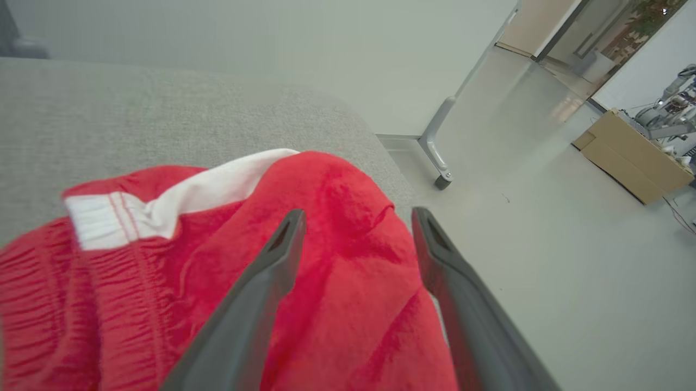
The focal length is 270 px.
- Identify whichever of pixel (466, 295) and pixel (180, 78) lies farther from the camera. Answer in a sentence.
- I'd go with pixel (180, 78).
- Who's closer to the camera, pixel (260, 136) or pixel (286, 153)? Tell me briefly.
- pixel (286, 153)
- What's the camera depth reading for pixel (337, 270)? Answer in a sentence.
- The camera is 13.1 cm from pixel (337, 270).
